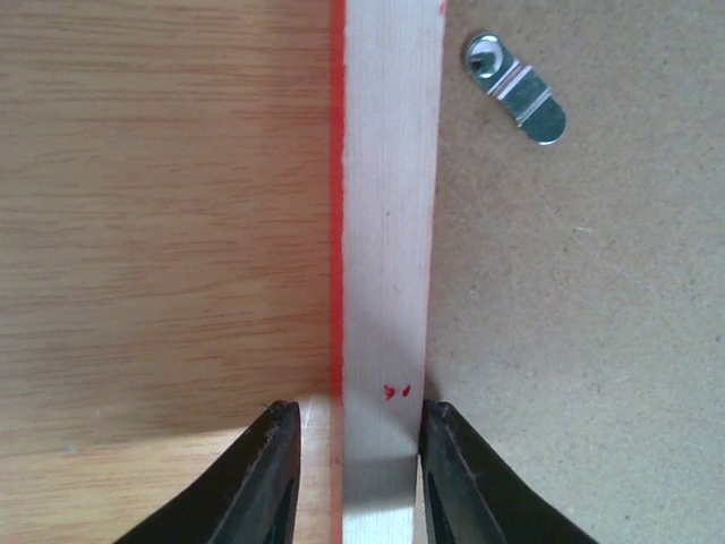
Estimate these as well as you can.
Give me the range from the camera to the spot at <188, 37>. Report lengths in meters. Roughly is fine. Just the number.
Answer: 0.08
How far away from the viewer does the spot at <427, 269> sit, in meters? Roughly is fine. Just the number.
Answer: 0.08
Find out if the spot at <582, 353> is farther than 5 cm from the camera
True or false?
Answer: true
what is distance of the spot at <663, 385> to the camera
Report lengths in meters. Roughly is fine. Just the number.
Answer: 0.10
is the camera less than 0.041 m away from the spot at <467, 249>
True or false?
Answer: false
